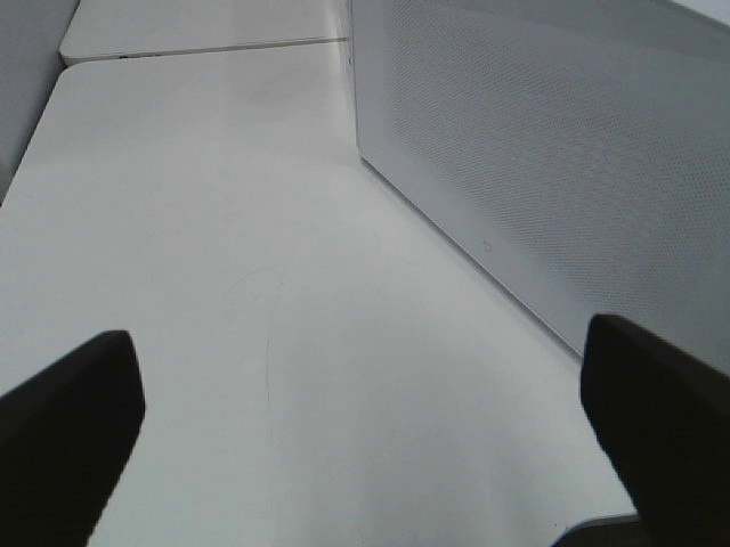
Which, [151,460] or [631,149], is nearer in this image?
[631,149]

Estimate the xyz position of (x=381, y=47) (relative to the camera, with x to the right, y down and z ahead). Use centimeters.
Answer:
(1.4, -15.0, 42.2)

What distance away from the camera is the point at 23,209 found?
1.700 feet

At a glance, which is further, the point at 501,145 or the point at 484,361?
the point at 484,361

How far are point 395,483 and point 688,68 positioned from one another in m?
0.27

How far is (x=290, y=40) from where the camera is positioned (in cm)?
69.0

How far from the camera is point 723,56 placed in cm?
21.9

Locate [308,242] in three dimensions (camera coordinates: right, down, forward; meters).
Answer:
(-0.046, -0.006, 0.476)

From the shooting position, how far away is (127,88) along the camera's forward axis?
0.64 meters

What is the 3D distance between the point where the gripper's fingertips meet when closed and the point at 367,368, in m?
0.28

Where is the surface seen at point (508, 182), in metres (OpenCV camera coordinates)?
(0.095, -0.043, 0.367)

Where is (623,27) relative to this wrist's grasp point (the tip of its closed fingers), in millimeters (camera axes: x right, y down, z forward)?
(115, -129, 129)

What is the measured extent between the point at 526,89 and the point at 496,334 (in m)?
0.18

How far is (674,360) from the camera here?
0.314 feet

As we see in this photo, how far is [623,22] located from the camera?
248 mm

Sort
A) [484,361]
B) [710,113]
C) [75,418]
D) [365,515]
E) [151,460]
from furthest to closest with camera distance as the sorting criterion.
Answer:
[484,361] → [151,460] → [365,515] → [710,113] → [75,418]

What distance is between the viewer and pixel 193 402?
1.263 ft

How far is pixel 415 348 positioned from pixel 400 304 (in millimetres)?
39

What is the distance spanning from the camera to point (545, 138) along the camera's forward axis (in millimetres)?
320

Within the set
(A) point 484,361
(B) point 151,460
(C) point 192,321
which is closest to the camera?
(B) point 151,460

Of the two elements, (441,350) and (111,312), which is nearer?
(441,350)

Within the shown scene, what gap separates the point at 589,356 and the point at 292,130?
49.4 centimetres

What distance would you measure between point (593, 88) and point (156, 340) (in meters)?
0.33

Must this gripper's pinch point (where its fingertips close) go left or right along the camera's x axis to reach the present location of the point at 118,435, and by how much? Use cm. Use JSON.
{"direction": "left", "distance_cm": 4.8}

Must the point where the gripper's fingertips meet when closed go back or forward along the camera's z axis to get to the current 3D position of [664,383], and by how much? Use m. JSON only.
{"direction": "back", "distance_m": 0.028}

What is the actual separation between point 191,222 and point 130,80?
256 millimetres

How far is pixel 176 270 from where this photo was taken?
0.46m
